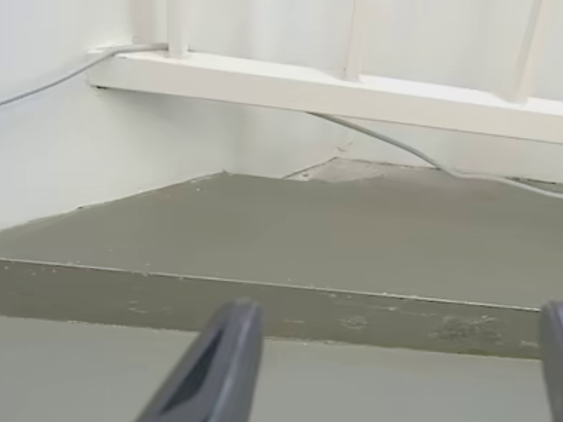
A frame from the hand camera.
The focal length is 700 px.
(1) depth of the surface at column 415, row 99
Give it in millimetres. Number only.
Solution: 791
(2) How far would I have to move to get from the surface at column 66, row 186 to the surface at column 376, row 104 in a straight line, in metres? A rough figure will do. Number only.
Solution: 0.37
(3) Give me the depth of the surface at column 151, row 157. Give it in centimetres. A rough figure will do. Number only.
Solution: 91
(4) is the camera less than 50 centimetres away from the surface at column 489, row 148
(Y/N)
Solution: N.
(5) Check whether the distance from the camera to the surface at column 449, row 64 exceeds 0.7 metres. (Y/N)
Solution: Y.
